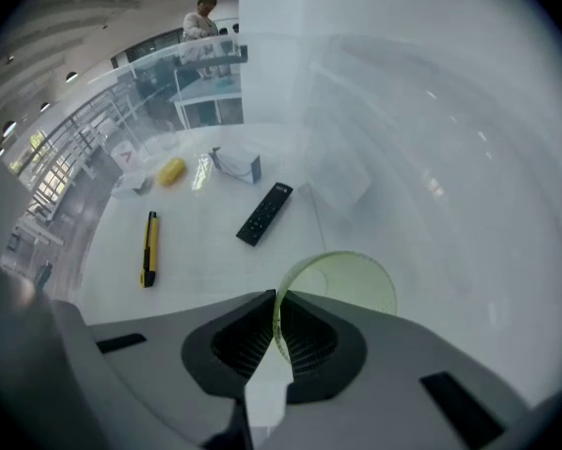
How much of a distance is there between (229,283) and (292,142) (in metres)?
0.41

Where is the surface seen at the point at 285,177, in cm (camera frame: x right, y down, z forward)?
(1.1, -11.6, 35.1)

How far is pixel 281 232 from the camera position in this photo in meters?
0.28

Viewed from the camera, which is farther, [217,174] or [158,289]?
[217,174]

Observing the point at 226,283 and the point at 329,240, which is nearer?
the point at 226,283

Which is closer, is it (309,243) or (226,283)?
(226,283)

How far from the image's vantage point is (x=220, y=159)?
30.9cm

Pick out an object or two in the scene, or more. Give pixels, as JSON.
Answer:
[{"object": "cup", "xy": [355, 275]}]

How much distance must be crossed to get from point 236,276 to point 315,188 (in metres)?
0.26

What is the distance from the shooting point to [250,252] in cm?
26.4

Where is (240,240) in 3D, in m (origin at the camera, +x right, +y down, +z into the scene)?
(-0.076, 0.029, 0.273)

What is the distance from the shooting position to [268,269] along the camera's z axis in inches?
9.89

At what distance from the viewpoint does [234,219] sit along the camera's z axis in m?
0.29

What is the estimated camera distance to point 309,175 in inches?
14.16

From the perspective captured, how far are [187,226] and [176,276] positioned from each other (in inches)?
4.03

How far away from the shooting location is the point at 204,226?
28.0 centimetres

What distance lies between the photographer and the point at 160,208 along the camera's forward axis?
0.949ft

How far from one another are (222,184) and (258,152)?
0.14m
